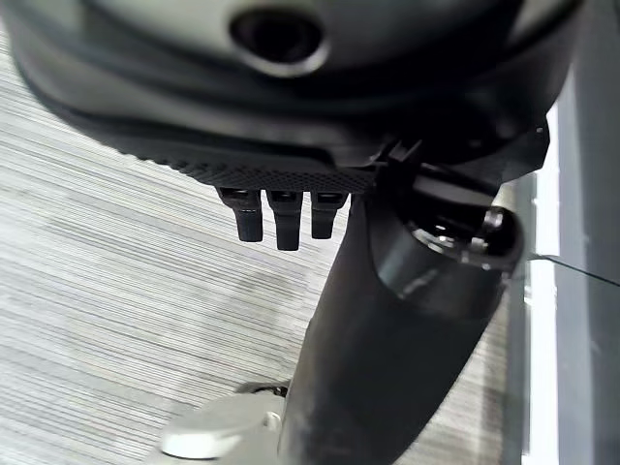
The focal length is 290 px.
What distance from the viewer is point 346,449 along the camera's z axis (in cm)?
9.9

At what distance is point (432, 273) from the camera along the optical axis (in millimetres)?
66

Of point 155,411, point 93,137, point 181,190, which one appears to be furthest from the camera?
point 181,190

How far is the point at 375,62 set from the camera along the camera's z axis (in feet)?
0.154

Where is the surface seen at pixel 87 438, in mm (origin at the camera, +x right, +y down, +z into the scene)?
(-394, 324, 484)

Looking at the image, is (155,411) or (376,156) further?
(155,411)

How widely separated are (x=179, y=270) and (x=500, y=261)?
0.598m

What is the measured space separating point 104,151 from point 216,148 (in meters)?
0.726

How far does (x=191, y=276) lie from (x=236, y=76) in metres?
0.581

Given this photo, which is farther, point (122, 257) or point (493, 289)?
point (122, 257)

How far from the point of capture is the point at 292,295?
1.923 ft

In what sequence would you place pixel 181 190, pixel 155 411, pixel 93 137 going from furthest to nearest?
pixel 181 190 → pixel 155 411 → pixel 93 137

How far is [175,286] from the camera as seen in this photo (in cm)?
55.9

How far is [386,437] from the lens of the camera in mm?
90

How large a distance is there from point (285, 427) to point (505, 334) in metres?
0.662

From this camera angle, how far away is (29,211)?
56.5 centimetres

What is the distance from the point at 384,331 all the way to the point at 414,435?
0.040m

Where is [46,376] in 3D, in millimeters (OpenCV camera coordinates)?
(-479, 229, 500)

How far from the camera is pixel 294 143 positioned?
6.2 cm

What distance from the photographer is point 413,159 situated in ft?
0.216

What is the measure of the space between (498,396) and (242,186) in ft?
2.343

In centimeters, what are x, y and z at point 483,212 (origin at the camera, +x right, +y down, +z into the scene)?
(3.7, -0.7, 6.9)

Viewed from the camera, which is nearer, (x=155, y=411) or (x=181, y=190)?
(x=155, y=411)
